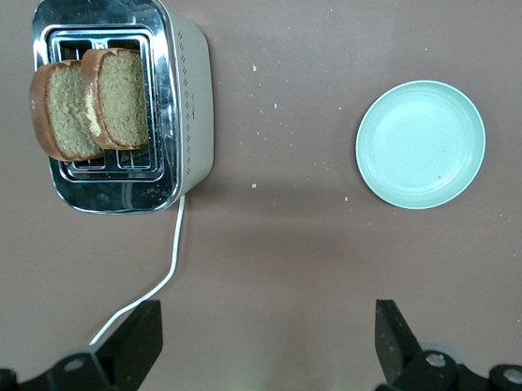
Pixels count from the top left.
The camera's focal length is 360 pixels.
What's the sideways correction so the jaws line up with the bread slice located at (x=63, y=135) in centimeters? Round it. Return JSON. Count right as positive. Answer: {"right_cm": -22}
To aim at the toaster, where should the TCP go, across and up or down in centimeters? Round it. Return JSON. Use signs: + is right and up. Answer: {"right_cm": -19, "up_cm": 20}
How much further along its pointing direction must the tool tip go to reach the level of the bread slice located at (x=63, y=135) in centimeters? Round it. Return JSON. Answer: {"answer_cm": 21}
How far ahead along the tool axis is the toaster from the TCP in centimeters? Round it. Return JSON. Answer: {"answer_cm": 23}
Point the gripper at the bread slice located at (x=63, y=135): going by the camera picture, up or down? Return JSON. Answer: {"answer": "up"}
